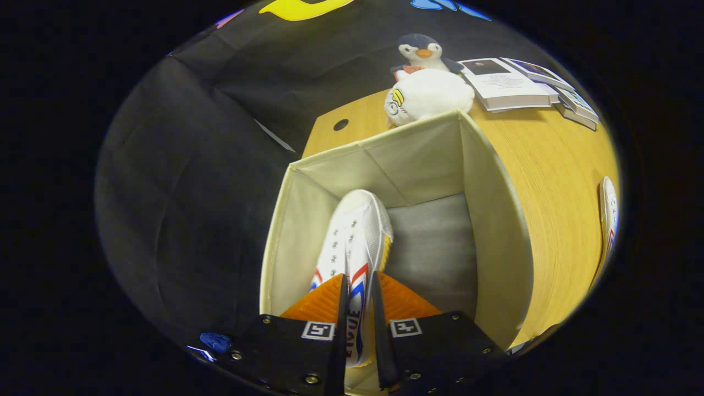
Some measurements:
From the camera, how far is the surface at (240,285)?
The depth is 55.2 centimeters.
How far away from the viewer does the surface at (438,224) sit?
Close to 25.1 centimeters.
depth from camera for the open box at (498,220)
I'd say 10.2 centimeters.
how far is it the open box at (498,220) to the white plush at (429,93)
It's about 28.5 centimeters.
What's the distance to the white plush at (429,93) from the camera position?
Approximately 24.7 centimeters.
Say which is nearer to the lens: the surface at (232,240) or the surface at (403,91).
It's the surface at (403,91).
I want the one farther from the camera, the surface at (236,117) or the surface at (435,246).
The surface at (236,117) lies farther out.
